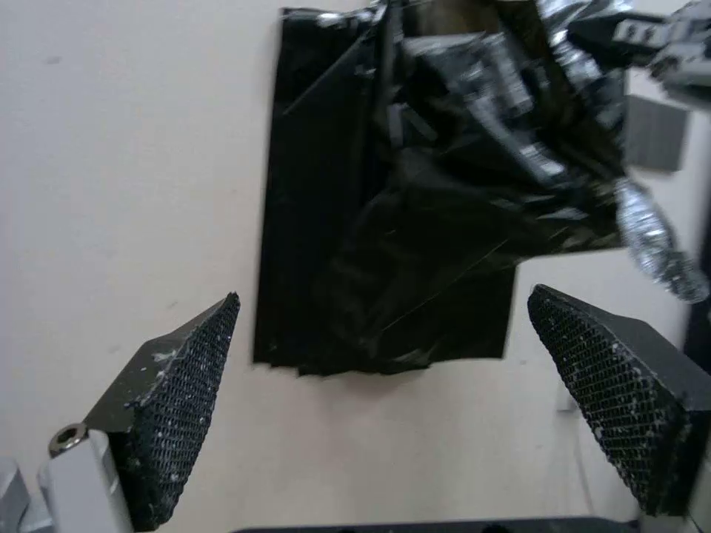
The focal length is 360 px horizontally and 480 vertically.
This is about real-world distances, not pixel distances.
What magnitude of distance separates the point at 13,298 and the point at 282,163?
31.0 cm

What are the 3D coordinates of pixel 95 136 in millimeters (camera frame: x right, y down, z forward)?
(-284, -111, 388)

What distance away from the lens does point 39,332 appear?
1.297 feet

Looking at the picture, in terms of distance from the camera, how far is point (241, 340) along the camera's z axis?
1.553 feet

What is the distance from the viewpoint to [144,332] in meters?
0.43

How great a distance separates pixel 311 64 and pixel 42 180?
30.5 centimetres

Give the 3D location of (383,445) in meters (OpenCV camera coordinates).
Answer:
(0.043, 0.207, 0.573)

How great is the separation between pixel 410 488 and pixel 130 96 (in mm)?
583

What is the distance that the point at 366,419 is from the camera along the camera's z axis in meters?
0.55

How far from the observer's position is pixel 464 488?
649 millimetres

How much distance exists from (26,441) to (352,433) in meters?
0.40

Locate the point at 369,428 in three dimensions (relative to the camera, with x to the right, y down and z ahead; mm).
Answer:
(20, 183, 558)

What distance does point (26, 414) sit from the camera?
1.318 ft

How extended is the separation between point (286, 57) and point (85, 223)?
265 mm

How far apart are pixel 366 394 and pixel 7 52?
1.675ft

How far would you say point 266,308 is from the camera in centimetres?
47.2

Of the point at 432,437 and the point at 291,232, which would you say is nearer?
the point at 291,232

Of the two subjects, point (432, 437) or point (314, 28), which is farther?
point (432, 437)

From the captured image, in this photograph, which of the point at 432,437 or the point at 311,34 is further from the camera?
the point at 432,437

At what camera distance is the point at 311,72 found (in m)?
0.42

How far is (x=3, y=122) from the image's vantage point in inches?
14.17
